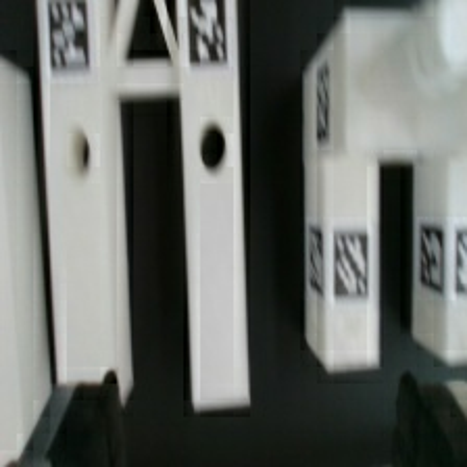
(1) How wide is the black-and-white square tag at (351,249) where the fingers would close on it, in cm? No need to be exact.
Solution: 2 centimeters.
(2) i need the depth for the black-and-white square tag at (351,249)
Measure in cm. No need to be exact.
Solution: 17 centimeters.
